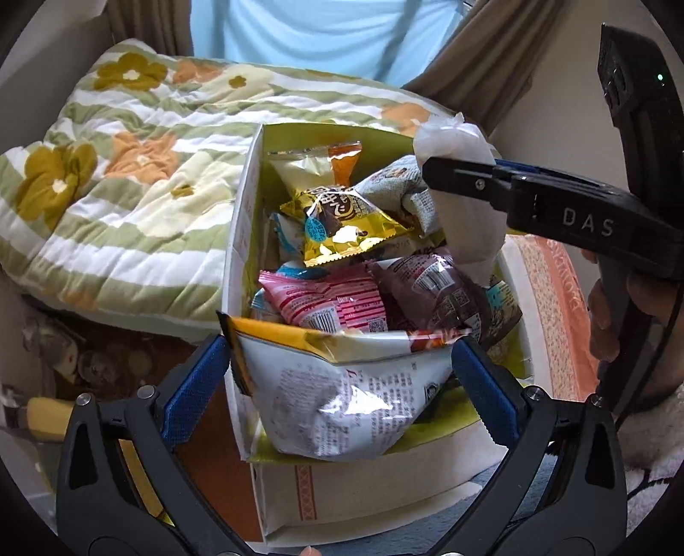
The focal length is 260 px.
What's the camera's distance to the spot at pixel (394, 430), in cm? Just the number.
11.2
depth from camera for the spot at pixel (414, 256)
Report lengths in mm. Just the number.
208
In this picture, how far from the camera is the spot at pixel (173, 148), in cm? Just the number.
54.4
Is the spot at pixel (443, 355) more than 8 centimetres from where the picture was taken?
Yes
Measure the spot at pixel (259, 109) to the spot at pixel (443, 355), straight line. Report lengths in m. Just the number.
0.819
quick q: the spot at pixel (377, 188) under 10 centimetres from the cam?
No
